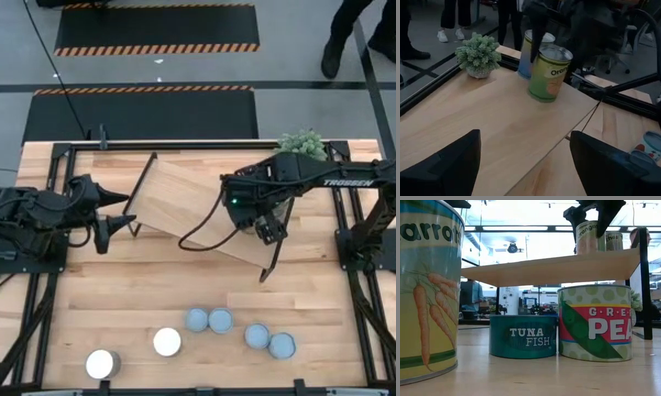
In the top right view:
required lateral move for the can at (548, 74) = right
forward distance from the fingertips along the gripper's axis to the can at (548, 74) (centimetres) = 27
